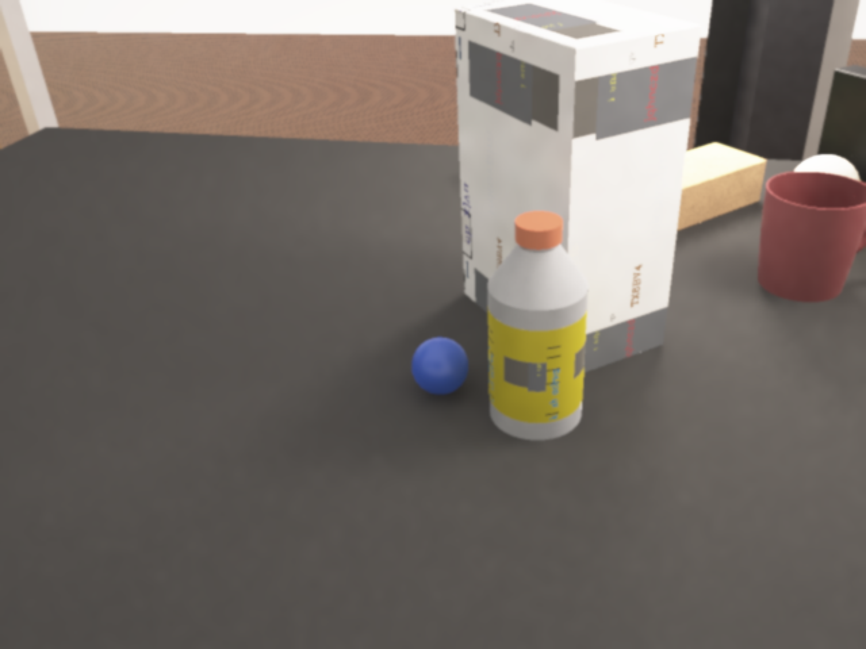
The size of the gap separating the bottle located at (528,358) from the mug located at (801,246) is 23.1 centimeters.
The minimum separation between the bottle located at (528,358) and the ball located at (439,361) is 2.1 centimeters.
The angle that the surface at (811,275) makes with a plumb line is 6°.
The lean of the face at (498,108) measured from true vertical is 0°.
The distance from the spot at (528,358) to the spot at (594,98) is 17.2 centimeters.
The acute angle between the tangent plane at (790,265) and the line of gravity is 5°.
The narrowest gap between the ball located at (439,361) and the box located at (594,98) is 6.4 centimeters.
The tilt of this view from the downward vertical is 58°.
